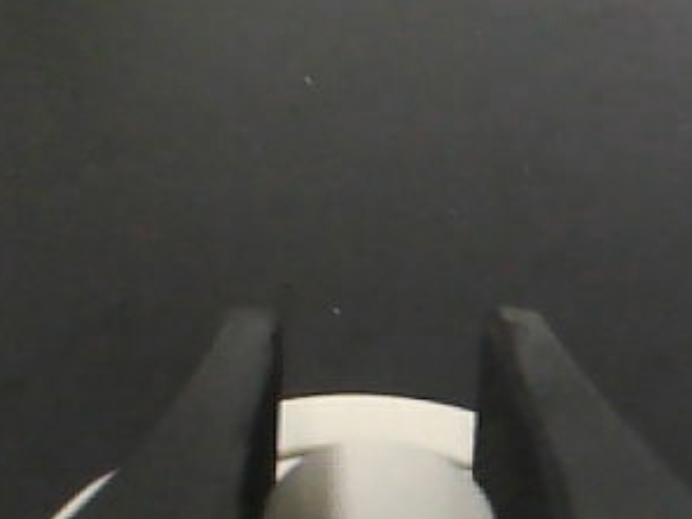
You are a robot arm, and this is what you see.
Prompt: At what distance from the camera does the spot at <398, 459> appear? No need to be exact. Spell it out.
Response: Four inches.

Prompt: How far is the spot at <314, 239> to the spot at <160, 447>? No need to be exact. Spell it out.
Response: Thirteen inches.

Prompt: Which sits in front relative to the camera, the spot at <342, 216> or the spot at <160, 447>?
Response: The spot at <160, 447>.

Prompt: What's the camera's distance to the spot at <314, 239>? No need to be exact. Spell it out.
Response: Seventeen inches.

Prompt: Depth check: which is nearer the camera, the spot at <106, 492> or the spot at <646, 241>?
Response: The spot at <106, 492>.

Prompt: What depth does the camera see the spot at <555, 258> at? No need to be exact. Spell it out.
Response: Seventeen inches.

